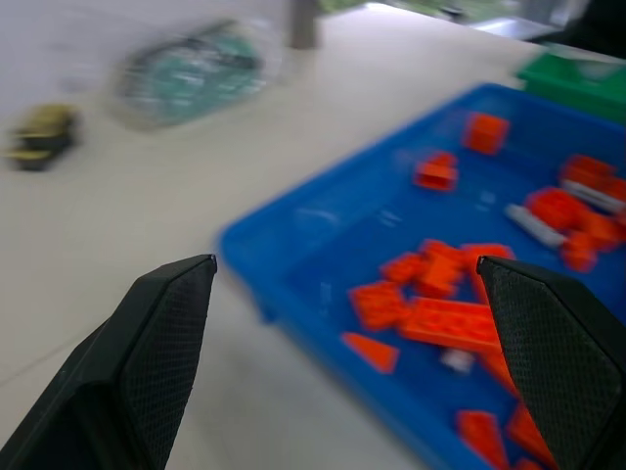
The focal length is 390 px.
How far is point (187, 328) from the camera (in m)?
0.080
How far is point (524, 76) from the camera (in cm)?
40.3
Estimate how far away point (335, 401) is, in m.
0.212
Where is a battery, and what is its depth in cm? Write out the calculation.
Location: (534, 225)
Edges: (506, 206), (560, 245)
Size in pixels = √((560 - 506)² + (245 - 206)²) = 67 px
True size ≈ 5.4 cm
Distance = focal length · true size / size in pixels = 390 · 5.4 / 67 = 31.4 cm
